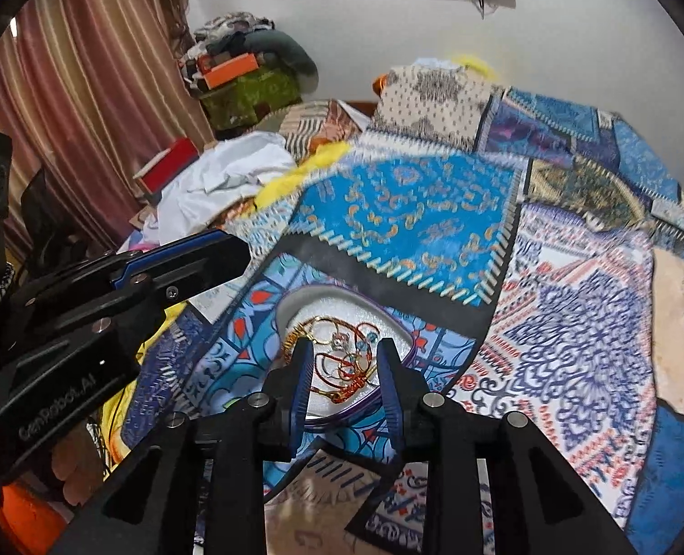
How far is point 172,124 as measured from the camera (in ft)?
4.177

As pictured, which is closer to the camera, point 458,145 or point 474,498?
point 474,498

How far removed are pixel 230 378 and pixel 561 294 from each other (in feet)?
0.889

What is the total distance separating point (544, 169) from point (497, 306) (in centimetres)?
26.7

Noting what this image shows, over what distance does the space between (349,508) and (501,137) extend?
1.974ft

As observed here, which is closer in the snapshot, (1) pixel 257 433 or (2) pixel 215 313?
(1) pixel 257 433

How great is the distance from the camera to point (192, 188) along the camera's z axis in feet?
2.189

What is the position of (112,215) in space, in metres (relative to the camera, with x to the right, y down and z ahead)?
(-1.281, -0.348, 1.148)

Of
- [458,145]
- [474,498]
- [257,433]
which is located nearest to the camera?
[474,498]

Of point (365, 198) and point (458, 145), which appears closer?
point (365, 198)

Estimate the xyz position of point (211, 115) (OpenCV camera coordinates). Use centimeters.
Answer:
(-78.7, -98.3, 135.2)

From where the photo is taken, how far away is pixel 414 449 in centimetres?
6.5

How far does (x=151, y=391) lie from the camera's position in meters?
0.222

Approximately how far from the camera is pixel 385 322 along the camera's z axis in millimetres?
184

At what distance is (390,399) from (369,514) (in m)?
0.076

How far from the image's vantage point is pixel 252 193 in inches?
24.62

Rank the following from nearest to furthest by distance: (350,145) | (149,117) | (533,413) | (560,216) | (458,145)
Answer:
(533,413) < (560,216) < (458,145) < (350,145) < (149,117)

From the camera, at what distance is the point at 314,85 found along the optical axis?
1417mm

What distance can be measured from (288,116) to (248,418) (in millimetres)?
1118

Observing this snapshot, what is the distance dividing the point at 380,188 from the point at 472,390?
224 millimetres

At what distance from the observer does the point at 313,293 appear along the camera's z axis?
0.209 m

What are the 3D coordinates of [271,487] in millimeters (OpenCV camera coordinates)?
(-46, 137, 140)

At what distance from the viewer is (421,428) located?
0.069m
